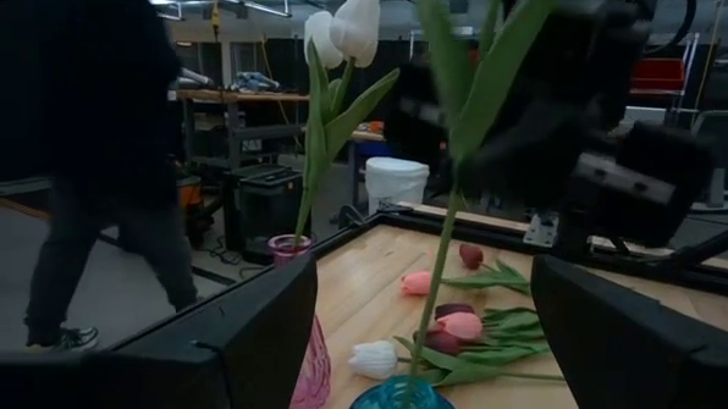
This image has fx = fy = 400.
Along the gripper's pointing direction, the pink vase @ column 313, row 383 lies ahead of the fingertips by 17 cm.
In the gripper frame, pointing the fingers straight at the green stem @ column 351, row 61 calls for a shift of 4 cm to the left and 6 cm up.
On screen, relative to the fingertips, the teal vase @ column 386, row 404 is lower.
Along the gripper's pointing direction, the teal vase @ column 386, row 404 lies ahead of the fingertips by 9 cm.
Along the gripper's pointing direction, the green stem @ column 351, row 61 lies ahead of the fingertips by 16 cm.
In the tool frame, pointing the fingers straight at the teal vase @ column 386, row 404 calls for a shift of 1 cm to the left and 14 cm down.
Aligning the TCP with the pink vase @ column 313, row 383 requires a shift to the left.
